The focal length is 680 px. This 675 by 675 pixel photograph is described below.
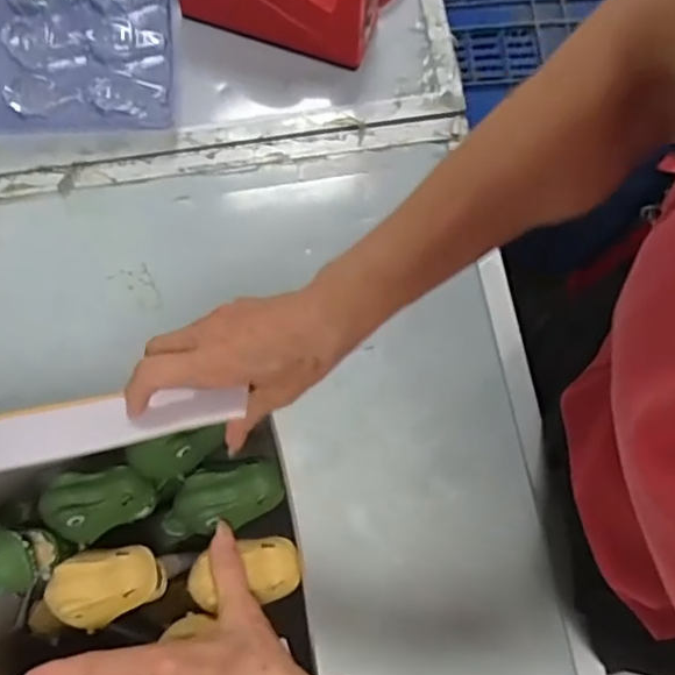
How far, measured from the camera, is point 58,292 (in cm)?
65.6

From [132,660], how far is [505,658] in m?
0.341

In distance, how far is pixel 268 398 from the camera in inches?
16.14

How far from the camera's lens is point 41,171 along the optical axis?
0.691m

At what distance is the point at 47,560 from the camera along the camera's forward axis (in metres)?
0.413

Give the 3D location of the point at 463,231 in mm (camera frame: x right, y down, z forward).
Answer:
(67, -56, 374)

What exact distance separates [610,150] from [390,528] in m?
0.363

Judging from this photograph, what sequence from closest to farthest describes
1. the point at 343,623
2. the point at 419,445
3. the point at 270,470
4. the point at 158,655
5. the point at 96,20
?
the point at 158,655 → the point at 270,470 → the point at 343,623 → the point at 419,445 → the point at 96,20

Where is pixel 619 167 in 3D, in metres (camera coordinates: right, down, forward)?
(0.141, -0.084, 0.355)

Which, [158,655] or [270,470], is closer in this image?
[158,655]

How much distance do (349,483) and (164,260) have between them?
28.6cm

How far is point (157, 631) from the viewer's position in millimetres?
485

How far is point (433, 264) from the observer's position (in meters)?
0.379

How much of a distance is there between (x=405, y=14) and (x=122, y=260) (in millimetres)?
404

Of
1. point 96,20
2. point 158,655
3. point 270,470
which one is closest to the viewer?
point 158,655

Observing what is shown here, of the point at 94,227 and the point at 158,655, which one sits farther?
the point at 94,227

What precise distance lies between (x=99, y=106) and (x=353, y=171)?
0.854 feet

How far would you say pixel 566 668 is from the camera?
1.837 ft

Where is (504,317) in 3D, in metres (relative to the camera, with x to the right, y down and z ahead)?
(0.152, -0.017, 0.632)

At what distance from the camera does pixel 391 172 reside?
71.2 cm

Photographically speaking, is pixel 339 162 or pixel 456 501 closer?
pixel 456 501

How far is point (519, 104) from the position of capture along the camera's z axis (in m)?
0.357

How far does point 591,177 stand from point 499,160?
0.047 meters
